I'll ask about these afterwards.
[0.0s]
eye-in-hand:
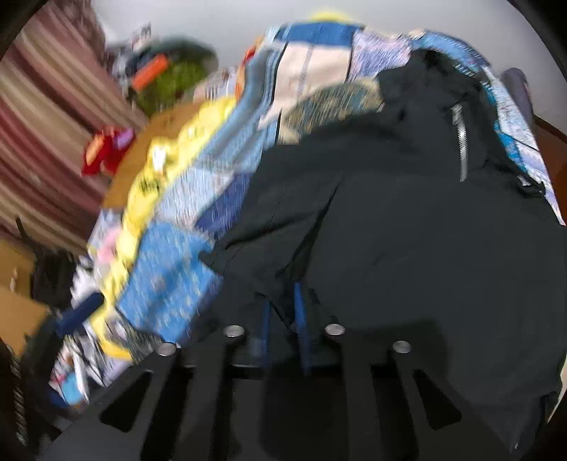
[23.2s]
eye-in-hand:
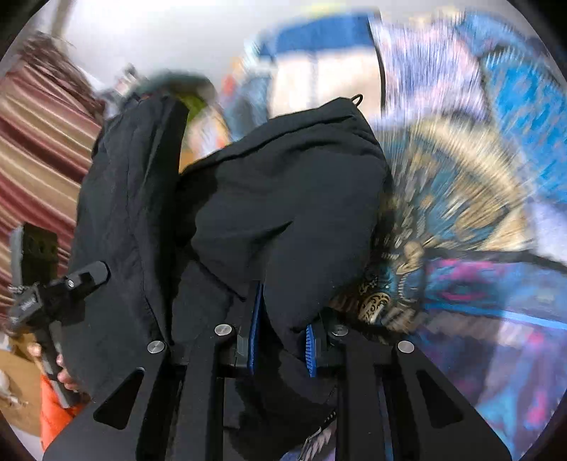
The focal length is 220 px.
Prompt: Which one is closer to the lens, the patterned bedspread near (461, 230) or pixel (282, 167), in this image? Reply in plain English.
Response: Of the two, the patterned bedspread near (461, 230) and pixel (282, 167), the one nearest the camera is the patterned bedspread near (461, 230).

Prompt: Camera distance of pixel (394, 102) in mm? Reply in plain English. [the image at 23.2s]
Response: The distance from the camera to pixel (394, 102) is 148mm.

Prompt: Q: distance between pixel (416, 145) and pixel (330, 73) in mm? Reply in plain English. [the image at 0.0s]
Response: Measured in 3D, the distance from pixel (416, 145) to pixel (330, 73) is 342mm.

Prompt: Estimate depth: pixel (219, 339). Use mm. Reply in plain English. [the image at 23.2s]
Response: From where the picture was taken, pixel (219, 339) is about 72mm away.

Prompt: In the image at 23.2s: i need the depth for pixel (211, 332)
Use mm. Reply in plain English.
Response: In camera coordinates, pixel (211, 332) has a depth of 77mm.

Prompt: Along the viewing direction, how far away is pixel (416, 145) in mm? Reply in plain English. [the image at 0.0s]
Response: The range from the camera to pixel (416, 145) is 175mm.

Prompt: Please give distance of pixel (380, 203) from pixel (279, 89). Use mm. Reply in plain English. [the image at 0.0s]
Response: The vector from pixel (380, 203) to pixel (279, 89) has a length of 413mm.

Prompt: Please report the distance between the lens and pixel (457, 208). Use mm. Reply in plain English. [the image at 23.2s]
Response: Relative to the camera, pixel (457, 208) sits at a depth of 88mm.

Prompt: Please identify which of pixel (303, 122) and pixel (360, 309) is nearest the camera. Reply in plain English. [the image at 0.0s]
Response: Of pixel (303, 122) and pixel (360, 309), the lower depth value goes to pixel (360, 309).

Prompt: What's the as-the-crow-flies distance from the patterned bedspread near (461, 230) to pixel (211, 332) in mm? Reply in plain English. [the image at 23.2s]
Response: Measured in 3D, the distance from the patterned bedspread near (461, 230) to pixel (211, 332) is 128mm.

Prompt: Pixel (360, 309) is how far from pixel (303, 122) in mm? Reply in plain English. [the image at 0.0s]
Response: Taking depth into account, pixel (303, 122) and pixel (360, 309) are 266mm apart.

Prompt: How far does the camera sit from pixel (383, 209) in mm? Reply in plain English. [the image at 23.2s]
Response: Looking through the camera, pixel (383, 209) is about 124mm away.

